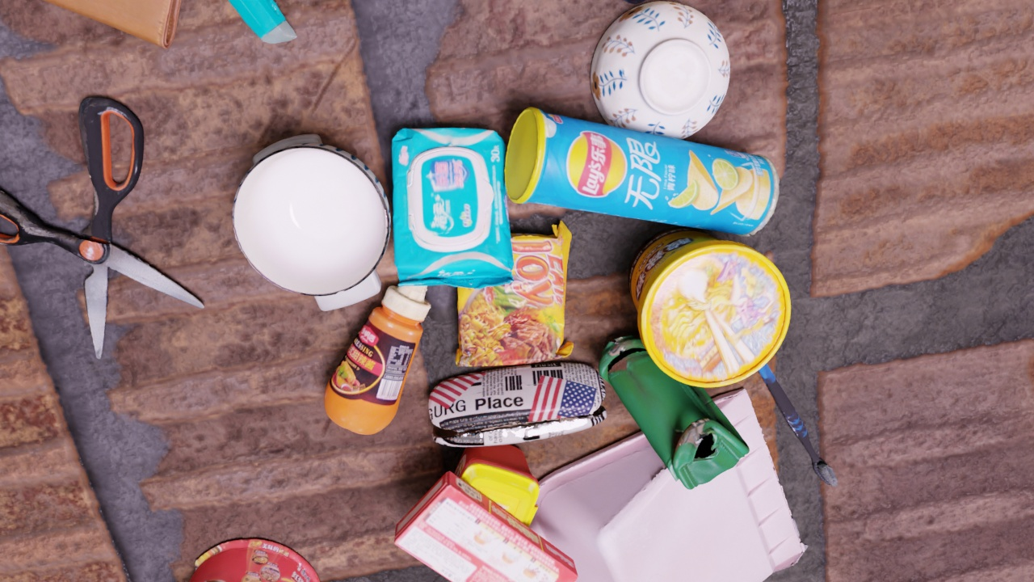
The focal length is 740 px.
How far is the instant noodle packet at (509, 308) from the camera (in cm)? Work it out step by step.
Edges: (514, 234), (514, 365)
Real size ≈ 11.5 cm
Size in pixels = 365 - 234 = 131 px
Distance = focal length · real size / size in pixels = 740 · 11.5 / 131 = 65.0 cm
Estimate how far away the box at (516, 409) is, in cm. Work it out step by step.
Edges: (429, 414), (605, 393)
Real size ≈ 16.2 cm
Size in pixels = √((605 - 429)² + (414 - 393)²) = 177 px
Distance = focal length · real size / size in pixels = 740 · 16.2 / 177 = 67.7 cm
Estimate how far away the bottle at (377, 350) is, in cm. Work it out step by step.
Edges: (399, 286), (351, 431)
Real size ≈ 13.6 cm
Size in pixels = √((399 - 351)² + (431 - 286)²) = 153 px
Distance = focal length · real size / size in pixels = 740 · 13.6 / 153 = 65.8 cm
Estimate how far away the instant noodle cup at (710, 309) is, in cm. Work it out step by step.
Edges: (631, 296), (790, 297)
Real size ≈ 13.5 cm
Size in pixels = √((790 - 631)² + (297 - 296)²) = 159 px
Distance = focal length · real size / size in pixels = 740 · 13.5 / 159 = 62.8 cm
